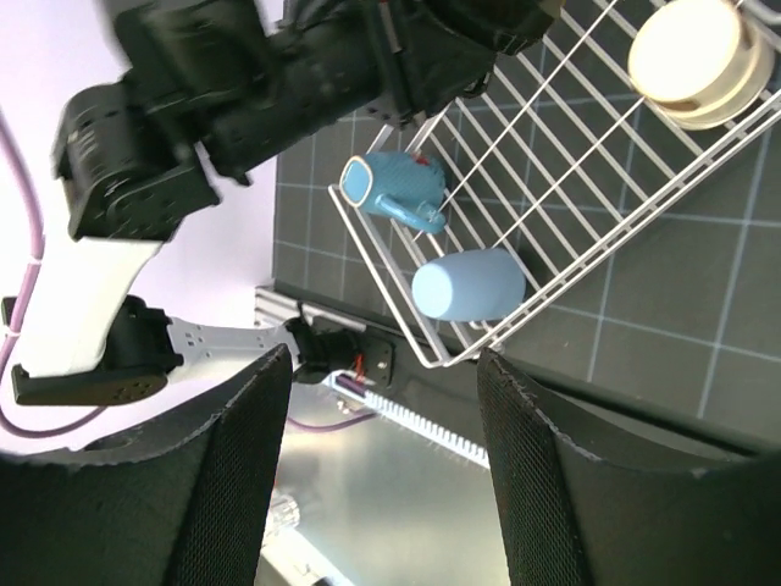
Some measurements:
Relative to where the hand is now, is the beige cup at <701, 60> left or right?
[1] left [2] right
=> 2
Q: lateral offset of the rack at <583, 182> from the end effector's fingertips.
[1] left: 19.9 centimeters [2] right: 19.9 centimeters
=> 2
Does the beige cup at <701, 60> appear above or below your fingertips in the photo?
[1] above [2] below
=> 1
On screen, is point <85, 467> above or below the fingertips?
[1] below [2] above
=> 1
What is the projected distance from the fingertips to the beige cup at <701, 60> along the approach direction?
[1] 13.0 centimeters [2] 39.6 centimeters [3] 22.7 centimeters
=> 3
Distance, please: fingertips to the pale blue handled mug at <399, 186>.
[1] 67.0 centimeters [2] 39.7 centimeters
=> 2
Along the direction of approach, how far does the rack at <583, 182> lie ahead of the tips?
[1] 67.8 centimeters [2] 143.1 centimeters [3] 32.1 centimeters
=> 3
